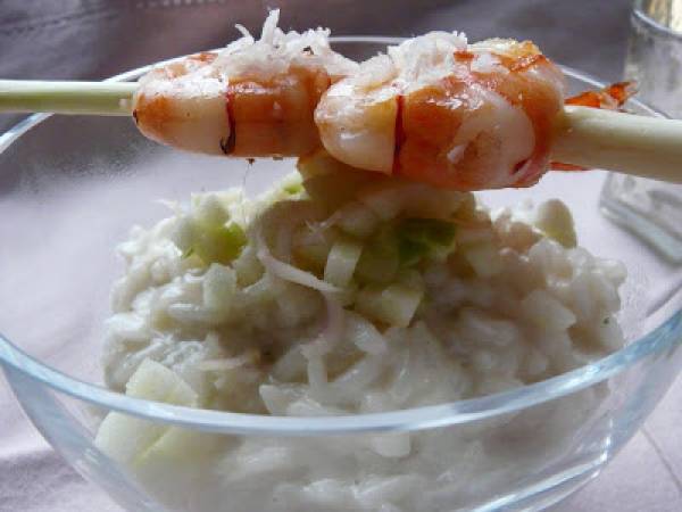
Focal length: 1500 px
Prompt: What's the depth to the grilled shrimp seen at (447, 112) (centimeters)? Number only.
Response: 25.0

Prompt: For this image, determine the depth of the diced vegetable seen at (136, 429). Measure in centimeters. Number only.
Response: 26.0

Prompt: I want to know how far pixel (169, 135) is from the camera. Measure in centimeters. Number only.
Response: 26.7

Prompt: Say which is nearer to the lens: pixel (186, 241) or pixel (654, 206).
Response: pixel (186, 241)

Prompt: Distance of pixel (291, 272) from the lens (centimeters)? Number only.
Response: 27.2

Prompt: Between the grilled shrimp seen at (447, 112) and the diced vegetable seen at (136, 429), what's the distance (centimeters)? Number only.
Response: 7.6

